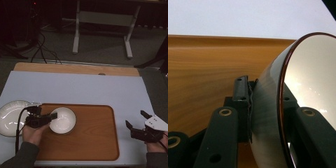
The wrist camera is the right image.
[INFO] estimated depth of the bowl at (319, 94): 18.3 cm
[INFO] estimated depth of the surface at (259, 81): 10.4 cm
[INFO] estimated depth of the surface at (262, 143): 8.3 cm
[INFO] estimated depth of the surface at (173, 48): 15.7 cm
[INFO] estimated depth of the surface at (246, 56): 21.1 cm
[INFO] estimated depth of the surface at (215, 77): 16.9 cm
